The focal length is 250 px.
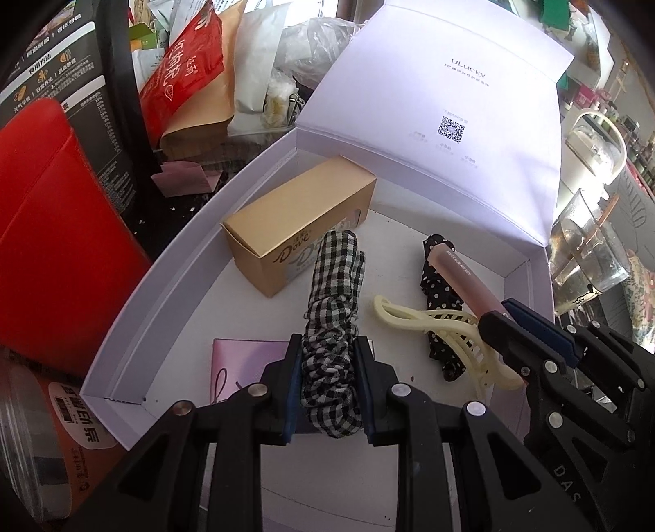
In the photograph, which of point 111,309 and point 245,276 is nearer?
point 111,309

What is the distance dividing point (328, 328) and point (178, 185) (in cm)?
18.1

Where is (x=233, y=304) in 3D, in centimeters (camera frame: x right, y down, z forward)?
(-5.9, 1.7, 15.2)

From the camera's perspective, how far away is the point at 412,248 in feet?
0.621

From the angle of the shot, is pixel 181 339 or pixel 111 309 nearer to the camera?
pixel 111 309

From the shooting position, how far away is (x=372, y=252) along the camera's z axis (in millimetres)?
183

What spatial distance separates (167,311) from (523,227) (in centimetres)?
24.4

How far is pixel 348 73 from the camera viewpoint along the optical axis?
0.522 feet

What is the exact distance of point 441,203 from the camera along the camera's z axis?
0.548ft

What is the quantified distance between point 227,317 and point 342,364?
8.4cm

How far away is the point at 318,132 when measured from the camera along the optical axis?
166 millimetres

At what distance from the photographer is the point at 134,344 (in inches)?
3.91

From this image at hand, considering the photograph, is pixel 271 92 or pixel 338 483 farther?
pixel 271 92

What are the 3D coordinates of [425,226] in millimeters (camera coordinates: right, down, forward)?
(80, -41, 189)

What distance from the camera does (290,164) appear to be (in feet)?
0.566

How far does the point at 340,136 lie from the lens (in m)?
0.164

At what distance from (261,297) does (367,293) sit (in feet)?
0.226

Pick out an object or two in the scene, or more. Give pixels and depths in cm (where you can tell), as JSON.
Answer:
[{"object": "black-and-white checked scrunchie", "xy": [332, 311], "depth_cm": 10.9}, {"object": "gold Dove box", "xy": [294, 229], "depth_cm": 12.9}, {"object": "red tin", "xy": [48, 229]}, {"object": "white open box", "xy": [122, 327], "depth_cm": 8.9}, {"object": "slim pink cosmetic box", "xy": [467, 278], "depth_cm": 12.8}, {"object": "polka-dot scrunchie", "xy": [440, 295], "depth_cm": 15.7}]
